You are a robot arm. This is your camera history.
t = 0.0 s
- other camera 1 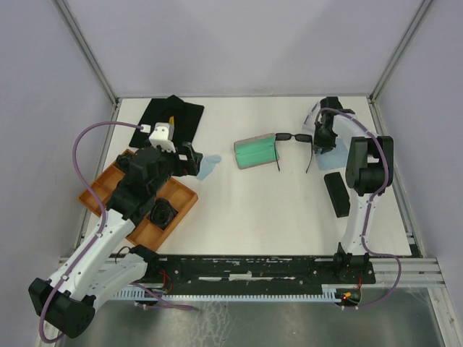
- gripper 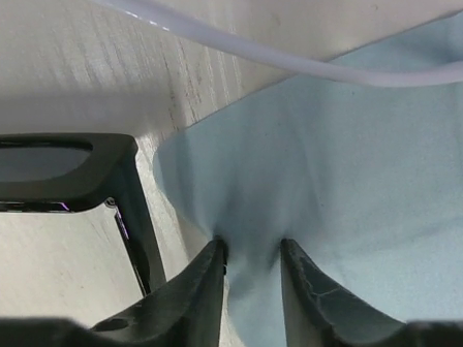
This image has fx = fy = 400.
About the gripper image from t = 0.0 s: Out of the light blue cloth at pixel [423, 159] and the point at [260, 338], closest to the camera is the light blue cloth at pixel [423, 159].
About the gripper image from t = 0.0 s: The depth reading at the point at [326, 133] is 12.8 cm.
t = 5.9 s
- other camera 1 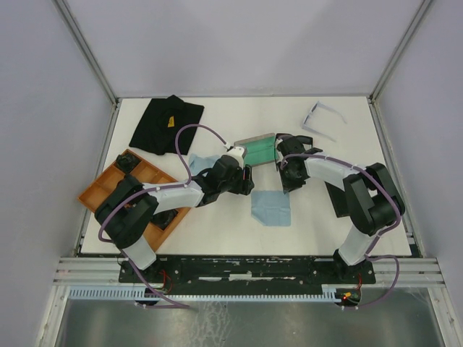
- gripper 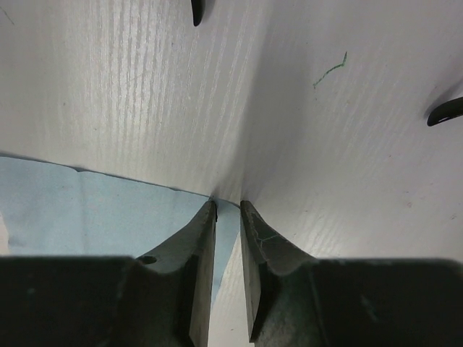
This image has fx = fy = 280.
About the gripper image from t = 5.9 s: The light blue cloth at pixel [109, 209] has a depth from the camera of 15.8 cm.
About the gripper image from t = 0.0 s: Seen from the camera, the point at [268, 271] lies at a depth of 15.5 cm.
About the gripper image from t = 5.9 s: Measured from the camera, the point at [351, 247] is 16.2 cm away.
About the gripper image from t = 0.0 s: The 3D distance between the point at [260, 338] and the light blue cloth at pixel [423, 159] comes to 10.3 cm.
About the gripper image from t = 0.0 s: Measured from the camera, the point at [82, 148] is 11.9 cm away.
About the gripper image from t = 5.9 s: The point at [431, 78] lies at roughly 10.9 cm from the camera.
